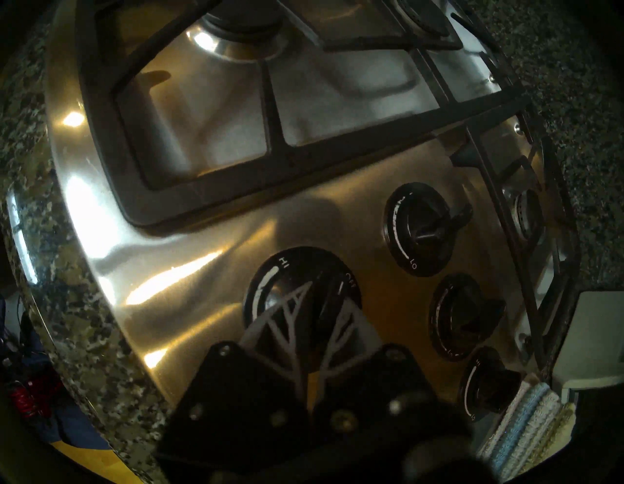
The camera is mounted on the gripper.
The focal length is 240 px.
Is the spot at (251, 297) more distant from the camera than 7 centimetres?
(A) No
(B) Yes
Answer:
B
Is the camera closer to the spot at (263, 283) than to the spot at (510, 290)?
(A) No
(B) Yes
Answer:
B
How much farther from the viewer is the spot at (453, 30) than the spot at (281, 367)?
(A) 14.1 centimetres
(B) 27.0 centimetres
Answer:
A
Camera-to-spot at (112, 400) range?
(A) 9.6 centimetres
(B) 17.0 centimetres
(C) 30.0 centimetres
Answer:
A
